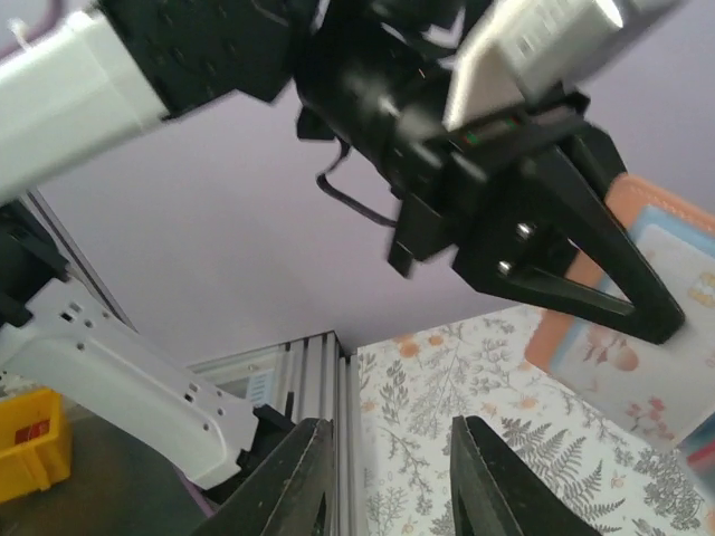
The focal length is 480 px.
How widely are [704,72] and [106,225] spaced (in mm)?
781

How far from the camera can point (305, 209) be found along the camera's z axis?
2.118 feet

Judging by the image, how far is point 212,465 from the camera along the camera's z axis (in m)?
0.383

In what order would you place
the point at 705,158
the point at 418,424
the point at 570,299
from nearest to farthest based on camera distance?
1. the point at 570,299
2. the point at 418,424
3. the point at 705,158

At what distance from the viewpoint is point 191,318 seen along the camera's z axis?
0.737 meters

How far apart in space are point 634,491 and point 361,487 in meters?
0.270

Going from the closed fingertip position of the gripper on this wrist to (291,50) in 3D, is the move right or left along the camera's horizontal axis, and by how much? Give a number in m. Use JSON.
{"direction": "left", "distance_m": 0.036}

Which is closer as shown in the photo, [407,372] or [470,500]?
[470,500]

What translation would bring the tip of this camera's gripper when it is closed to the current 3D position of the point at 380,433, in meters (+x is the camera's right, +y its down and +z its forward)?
(0.020, 0.163, 0.473)

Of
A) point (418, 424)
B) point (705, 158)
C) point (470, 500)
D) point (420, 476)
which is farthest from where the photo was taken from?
point (705, 158)

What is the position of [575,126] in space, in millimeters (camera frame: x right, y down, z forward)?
(84, -54, 178)

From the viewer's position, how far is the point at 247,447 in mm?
394

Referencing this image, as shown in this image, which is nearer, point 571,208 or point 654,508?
point 571,208

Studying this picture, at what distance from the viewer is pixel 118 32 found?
0.708 ft

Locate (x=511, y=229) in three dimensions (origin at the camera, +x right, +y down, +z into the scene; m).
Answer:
(0.058, -0.015, 0.178)

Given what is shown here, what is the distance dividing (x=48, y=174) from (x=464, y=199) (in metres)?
0.224

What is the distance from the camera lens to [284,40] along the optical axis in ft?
0.664

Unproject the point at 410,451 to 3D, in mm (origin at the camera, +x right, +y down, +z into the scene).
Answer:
(61, 207, 536)

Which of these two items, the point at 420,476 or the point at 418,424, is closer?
the point at 420,476

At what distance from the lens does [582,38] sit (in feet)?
0.435

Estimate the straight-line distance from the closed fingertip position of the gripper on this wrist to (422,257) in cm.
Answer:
10.6

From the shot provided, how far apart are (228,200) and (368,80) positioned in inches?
18.20

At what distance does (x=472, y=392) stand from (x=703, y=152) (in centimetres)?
44.7

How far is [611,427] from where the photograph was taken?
48.2cm

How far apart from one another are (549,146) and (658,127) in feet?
1.788

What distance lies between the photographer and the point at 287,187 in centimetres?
62.9

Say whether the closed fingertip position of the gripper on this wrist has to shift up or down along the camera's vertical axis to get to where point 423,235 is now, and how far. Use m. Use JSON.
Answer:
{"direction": "up", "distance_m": 0.047}
